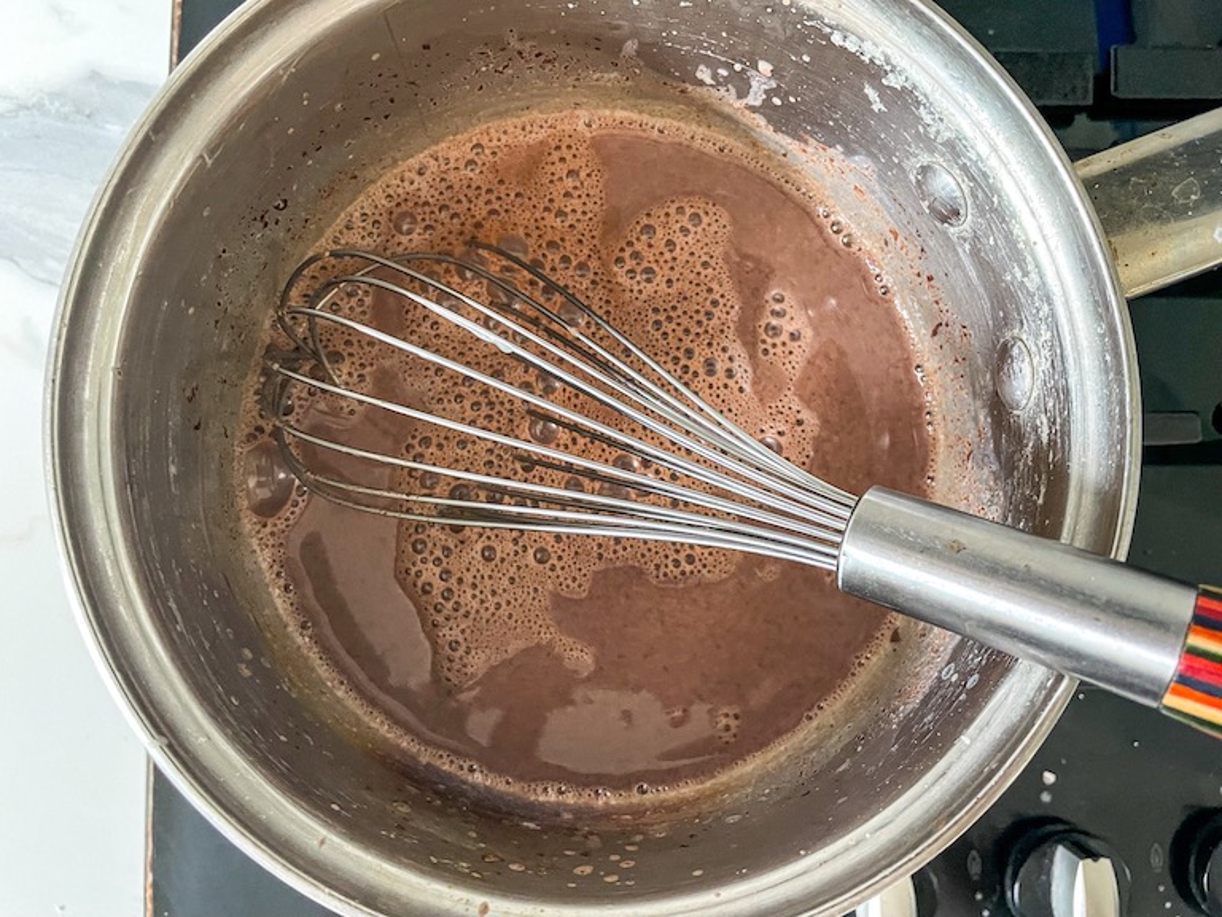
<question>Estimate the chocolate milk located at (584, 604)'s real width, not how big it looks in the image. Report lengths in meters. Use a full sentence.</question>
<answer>The chocolate milk located at (584, 604) is roughly 0.161 m across.</answer>
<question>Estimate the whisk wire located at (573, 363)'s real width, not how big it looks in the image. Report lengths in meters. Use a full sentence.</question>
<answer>The whisk wire located at (573, 363) is roughly 0.049 m across.</answer>
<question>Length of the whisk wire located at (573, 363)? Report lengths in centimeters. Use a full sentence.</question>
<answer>The overall length of the whisk wire located at (573, 363) works out to 13.0 cm.</answer>
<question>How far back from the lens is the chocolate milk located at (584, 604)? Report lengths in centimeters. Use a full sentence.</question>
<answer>The chocolate milk located at (584, 604) is at a depth of 34.6 cm.</answer>
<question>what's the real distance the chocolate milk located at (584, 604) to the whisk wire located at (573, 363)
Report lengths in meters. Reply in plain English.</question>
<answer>Straight-line distance, the chocolate milk located at (584, 604) to the whisk wire located at (573, 363): 0.061 m.</answer>
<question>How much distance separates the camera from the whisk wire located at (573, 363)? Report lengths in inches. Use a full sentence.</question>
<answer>The distance from the camera to the whisk wire located at (573, 363) is 12.5 in.</answer>
